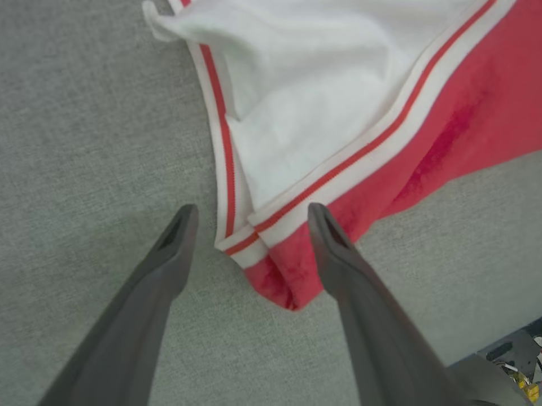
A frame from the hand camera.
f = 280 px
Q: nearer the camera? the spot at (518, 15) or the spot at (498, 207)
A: the spot at (518, 15)
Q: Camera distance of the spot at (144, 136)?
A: approximately 11 cm
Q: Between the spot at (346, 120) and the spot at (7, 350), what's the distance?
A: approximately 19 cm
